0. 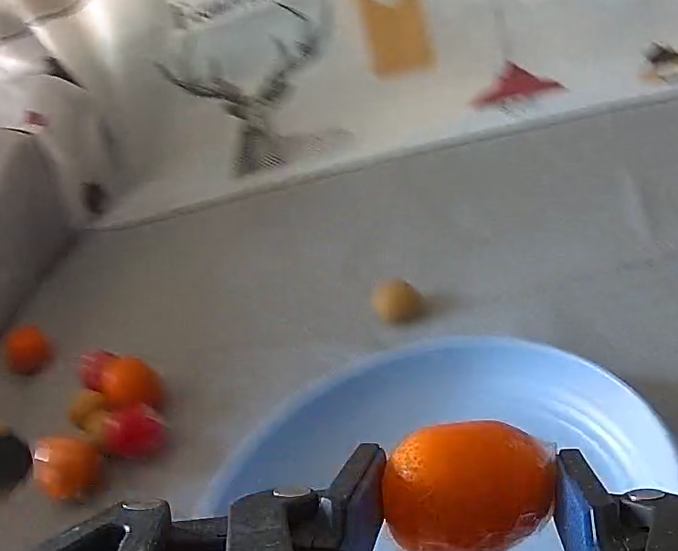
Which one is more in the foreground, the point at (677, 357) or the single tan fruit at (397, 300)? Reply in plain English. The nearer one is the point at (677, 357).
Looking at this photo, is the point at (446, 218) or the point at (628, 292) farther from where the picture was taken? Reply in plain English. I think the point at (446, 218).
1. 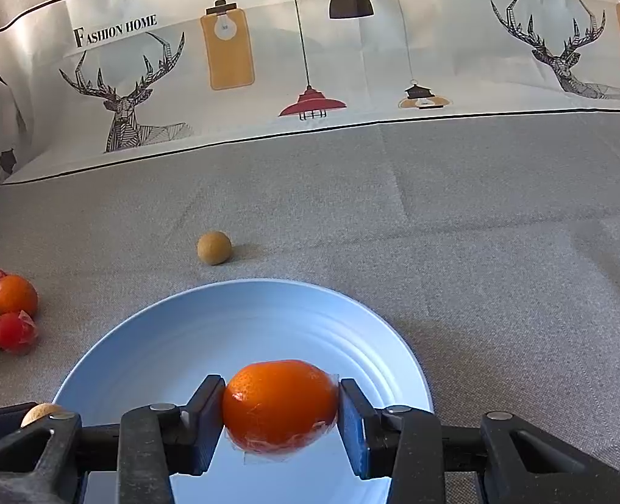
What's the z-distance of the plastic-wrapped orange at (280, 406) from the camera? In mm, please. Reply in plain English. That's 126 mm.
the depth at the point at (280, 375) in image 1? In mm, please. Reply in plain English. The point at (280, 375) in image 1 sits about 134 mm away.
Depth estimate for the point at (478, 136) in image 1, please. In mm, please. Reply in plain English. About 446 mm.
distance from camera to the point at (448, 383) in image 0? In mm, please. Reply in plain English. 311 mm.
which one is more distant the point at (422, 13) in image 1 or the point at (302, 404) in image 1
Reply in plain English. I think the point at (422, 13) in image 1.
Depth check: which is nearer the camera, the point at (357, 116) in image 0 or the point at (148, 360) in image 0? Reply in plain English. The point at (148, 360) in image 0 is nearer.
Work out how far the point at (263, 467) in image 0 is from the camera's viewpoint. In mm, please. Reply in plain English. Looks like 304 mm.
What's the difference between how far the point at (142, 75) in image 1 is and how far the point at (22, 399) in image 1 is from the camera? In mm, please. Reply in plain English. 325 mm behind.
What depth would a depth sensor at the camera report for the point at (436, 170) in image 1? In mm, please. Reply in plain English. 403 mm, roughly.
